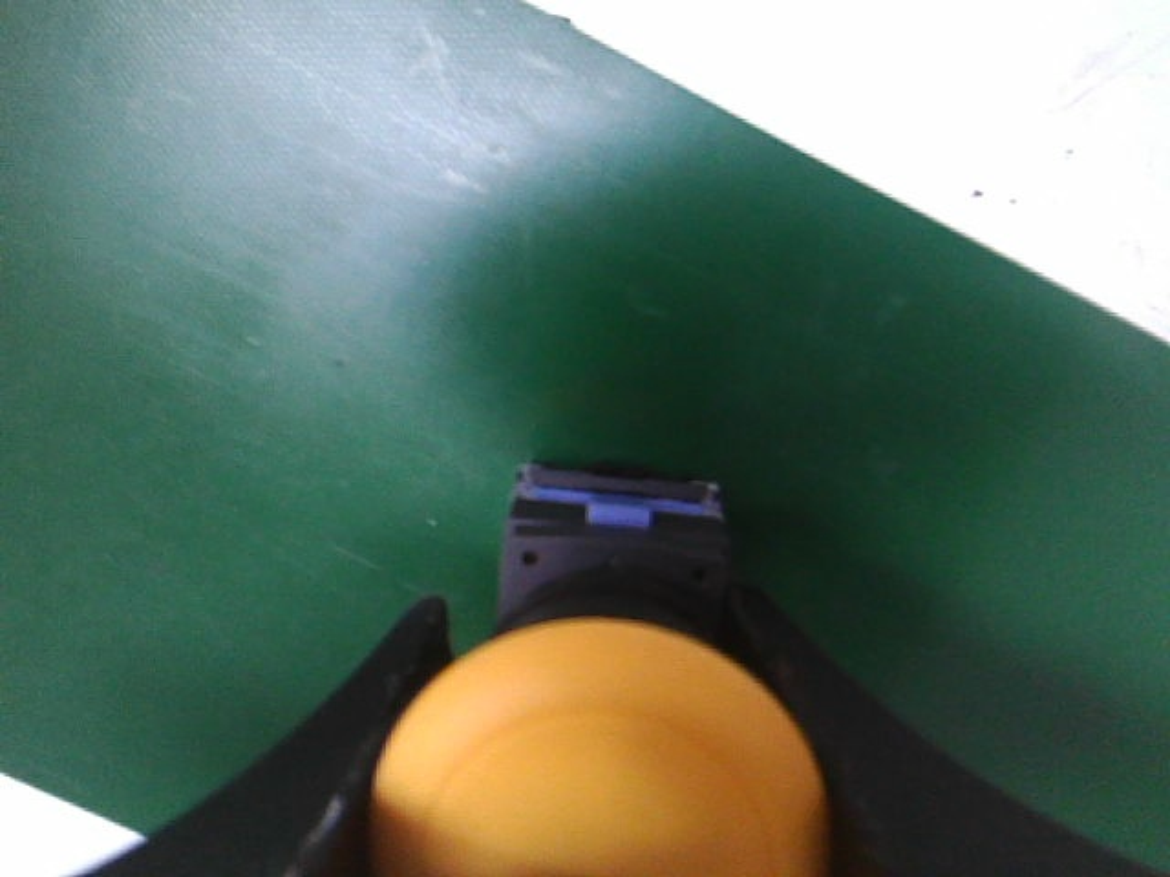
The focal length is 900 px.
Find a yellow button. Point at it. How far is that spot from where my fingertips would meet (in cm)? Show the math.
Where the fingertips would meet: at (602, 664), depth ≈ 11.7 cm
Yellow button: at (587, 748), depth ≈ 7.2 cm
Forward = object depth - fingertip depth = 7.2 - 11.7 = -4.5 cm
Right of the fingertips ≈ -0.2 cm
Down from the fingertips ≈ -0.6 cm
Distance = sqrt(forward^2 + right^2 + down^2) = sqrt((-4.5)^2 + (-0.2)^2 + (-0.6)^2) = 4.5 cm
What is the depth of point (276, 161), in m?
0.136
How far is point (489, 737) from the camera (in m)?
0.074
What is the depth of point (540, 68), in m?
0.134
